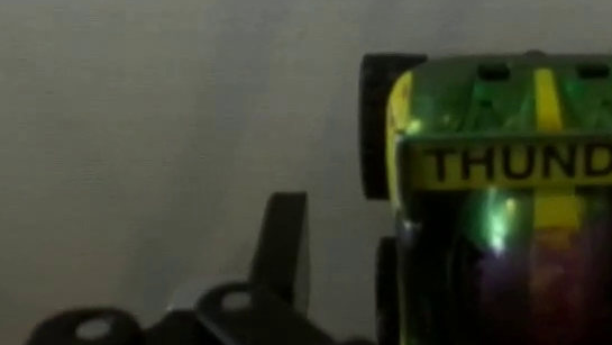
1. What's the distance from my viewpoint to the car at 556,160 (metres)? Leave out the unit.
0.128
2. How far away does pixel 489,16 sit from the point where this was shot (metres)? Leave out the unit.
0.165
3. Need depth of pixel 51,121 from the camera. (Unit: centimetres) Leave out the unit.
18.8
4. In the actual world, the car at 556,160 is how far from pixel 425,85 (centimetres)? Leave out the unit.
2.5
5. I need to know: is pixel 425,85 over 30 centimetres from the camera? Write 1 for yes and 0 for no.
0
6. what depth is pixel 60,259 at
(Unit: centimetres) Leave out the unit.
20.3
